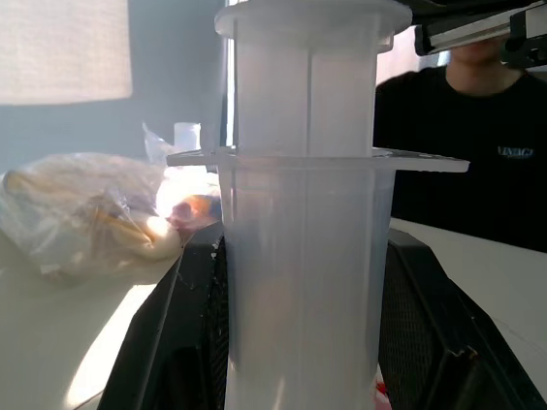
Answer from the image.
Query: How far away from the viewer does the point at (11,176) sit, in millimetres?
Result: around 528mm
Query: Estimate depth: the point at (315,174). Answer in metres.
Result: around 0.073m
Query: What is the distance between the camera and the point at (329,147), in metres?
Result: around 0.076m
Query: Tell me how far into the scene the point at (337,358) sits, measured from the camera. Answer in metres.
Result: around 0.083m
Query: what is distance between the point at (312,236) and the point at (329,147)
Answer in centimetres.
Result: around 1.8cm
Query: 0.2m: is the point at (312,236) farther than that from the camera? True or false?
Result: false
